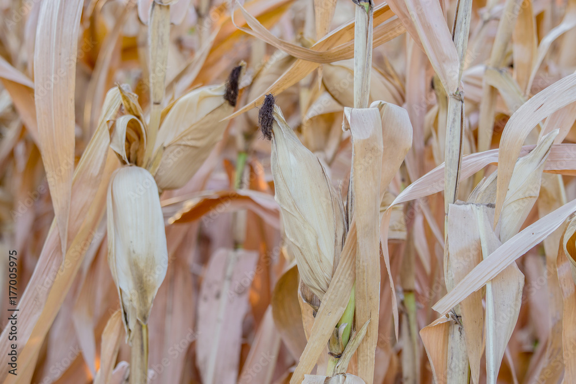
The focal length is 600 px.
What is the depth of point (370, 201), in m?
0.625
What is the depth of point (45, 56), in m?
0.776
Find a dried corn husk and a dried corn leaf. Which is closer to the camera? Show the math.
Dried corn husk: pixel (305, 204), depth ~ 63.8 cm
Dried corn leaf: pixel (288, 312), depth ~ 90.2 cm
Compare the depths: 63.8 < 90.2
Answer: dried corn husk
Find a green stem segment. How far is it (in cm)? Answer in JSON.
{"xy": [345, 333], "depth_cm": 65.3}
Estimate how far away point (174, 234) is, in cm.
107.5
